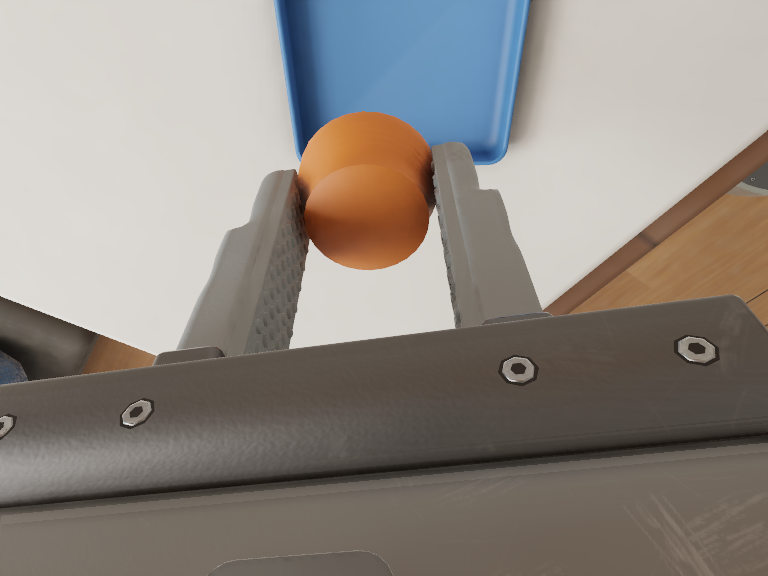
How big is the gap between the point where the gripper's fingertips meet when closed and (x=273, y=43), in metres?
0.15

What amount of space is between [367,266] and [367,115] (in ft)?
0.14

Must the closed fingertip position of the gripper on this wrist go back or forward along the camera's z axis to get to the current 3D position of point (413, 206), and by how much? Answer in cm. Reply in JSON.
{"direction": "back", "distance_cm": 2.1}

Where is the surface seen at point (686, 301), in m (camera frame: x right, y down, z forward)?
(0.039, 0.002, 0.064)

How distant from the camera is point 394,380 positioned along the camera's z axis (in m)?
0.06

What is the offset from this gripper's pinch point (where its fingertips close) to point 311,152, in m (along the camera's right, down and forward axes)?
(-0.015, -0.007, -0.013)

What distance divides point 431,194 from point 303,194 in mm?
37

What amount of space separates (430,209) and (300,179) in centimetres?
3.9

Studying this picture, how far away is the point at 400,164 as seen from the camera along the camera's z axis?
5.03 inches

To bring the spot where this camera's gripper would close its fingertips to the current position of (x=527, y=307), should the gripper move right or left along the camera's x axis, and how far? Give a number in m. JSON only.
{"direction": "right", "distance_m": 0.030}

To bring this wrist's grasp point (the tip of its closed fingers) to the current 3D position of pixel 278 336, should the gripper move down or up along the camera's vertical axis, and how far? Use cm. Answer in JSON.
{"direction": "down", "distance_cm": 4.2}

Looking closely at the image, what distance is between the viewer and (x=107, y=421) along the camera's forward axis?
0.215ft

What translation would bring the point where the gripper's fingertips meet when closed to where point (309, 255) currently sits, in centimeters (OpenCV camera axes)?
(-4.8, 0.8, 19.8)

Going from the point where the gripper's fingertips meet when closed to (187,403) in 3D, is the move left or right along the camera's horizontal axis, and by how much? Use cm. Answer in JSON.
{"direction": "left", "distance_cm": 2.2}

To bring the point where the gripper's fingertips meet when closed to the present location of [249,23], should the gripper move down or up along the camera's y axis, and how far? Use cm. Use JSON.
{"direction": "up", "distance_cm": 10.4}

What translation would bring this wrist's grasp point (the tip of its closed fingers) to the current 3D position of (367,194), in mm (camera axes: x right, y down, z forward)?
(0, 7, -24)

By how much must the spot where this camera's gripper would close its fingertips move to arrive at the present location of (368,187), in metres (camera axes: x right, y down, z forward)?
(0.001, 0.006, -0.025)

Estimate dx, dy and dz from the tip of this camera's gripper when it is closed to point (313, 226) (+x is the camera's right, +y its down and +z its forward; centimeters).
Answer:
(-1.4, 1.4, -1.6)

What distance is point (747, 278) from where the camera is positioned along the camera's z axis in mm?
1375

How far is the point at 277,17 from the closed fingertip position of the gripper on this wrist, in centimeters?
13.6
